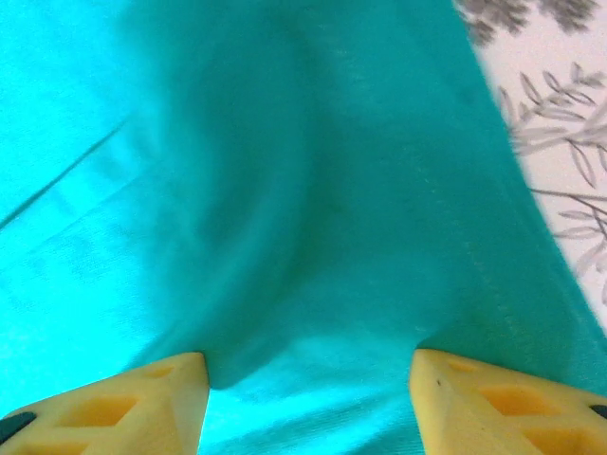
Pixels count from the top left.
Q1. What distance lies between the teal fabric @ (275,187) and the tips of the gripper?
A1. The fingertips are 0.047 meters from the teal fabric @ (275,187).

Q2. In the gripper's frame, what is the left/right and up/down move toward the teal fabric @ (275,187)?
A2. To line the gripper up with the teal fabric @ (275,187) in its own frame, it should move 0.009 meters to the left and 0.040 meters up.

